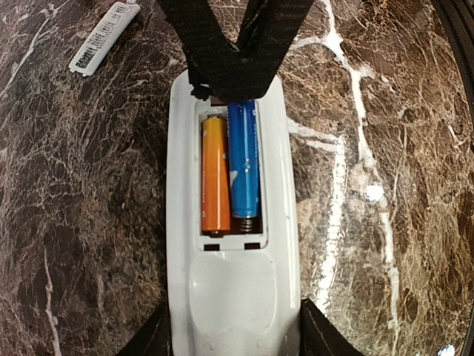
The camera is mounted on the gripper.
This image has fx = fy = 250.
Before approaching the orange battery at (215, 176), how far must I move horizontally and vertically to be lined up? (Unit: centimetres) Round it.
left 1 centimeter, up 5 centimeters
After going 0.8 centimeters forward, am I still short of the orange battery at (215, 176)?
yes
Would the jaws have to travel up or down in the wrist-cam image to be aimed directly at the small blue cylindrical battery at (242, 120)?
up
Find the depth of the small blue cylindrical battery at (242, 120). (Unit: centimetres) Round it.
9 centimeters
